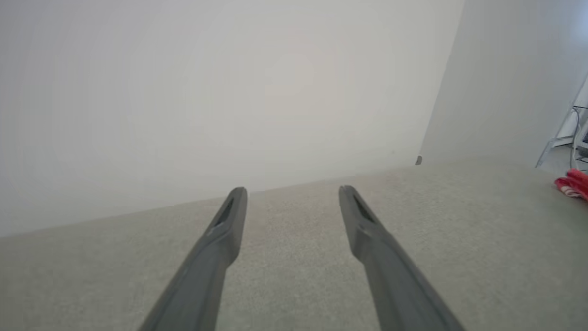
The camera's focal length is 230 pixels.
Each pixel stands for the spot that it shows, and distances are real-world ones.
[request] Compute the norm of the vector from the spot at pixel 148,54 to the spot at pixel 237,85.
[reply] Just about 148 mm.
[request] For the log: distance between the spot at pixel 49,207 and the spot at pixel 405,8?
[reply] 799 mm
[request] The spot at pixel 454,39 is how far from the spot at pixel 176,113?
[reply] It's about 692 mm.
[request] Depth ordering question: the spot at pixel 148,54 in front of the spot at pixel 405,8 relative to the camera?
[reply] Yep
